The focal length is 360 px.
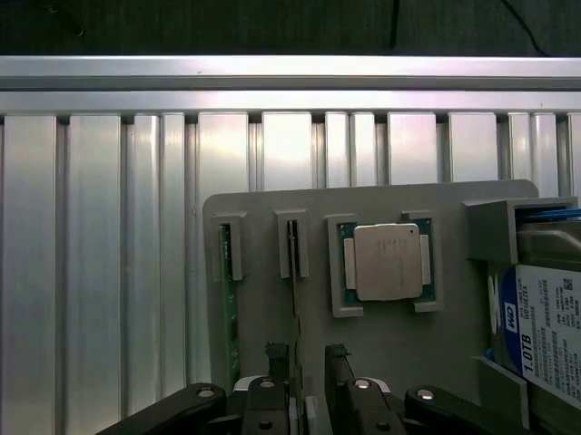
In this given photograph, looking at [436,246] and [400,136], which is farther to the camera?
[400,136]

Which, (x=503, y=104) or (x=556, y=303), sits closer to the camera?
(x=556, y=303)

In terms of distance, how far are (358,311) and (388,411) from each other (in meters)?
0.115

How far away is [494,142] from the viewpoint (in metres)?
0.228

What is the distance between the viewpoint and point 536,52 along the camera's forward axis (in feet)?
3.737

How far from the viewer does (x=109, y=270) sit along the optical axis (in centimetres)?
21.8

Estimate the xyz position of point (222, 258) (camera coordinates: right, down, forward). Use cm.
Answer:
(-3.5, 1.9, 18.8)

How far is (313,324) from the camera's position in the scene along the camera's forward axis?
8.32 inches

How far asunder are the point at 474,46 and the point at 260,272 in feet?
4.086

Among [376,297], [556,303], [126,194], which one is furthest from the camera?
[126,194]

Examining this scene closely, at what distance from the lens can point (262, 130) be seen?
0.224 metres

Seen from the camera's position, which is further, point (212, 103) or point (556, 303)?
point (212, 103)

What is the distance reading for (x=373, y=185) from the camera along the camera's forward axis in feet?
0.737

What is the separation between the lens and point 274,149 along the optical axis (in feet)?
0.734

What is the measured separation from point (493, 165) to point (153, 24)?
1153mm

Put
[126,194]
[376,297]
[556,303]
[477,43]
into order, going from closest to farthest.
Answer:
[556,303]
[376,297]
[126,194]
[477,43]

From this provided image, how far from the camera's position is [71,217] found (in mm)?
219

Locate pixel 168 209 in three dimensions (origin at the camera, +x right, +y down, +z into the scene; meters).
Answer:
(-0.075, -0.007, 0.222)

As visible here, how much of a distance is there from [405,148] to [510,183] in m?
0.069

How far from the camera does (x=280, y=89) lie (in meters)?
0.228

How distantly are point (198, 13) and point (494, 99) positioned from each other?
3.610ft

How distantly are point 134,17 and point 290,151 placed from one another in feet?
3.708

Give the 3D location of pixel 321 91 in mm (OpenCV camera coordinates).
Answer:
(20, -83, 227)
